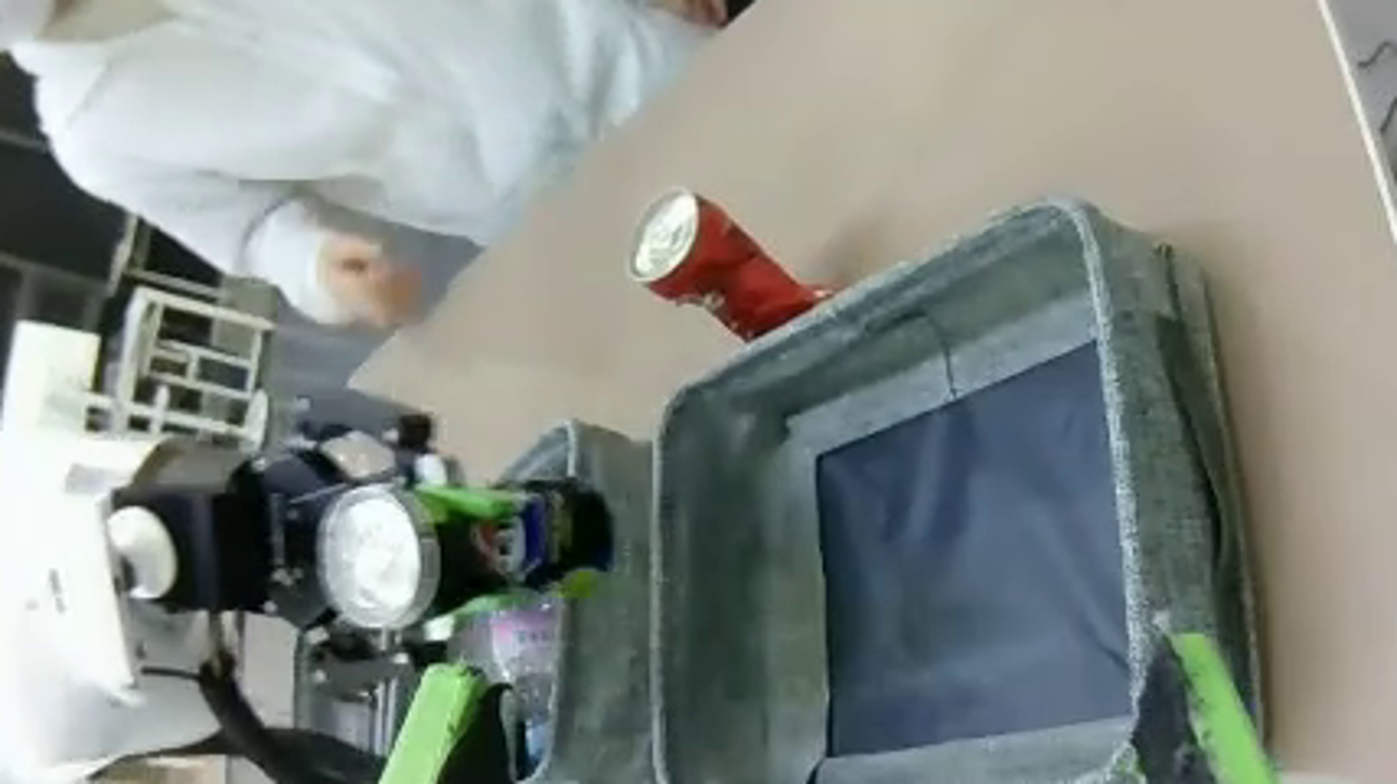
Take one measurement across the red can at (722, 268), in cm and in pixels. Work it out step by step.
True size ~ 4.3 cm
Edge pixels: (695, 301), (749, 236)
Size in pixels = sqrt((749 - 695)**2 + (301 - 236)**2) = 85 px
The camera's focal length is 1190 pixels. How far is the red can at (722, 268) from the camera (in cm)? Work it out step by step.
Distance from the camera = focal length * true size / size in pixels = 1190 * 4.3 / 85 = 60.2 cm
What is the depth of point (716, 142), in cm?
79.9
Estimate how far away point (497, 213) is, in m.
1.177
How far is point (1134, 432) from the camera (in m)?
0.393
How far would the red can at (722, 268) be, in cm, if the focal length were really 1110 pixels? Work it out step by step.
Distance from the camera = focal length * true size / size in pixels = 1110 * 4.3 / 85 = 56.2 cm
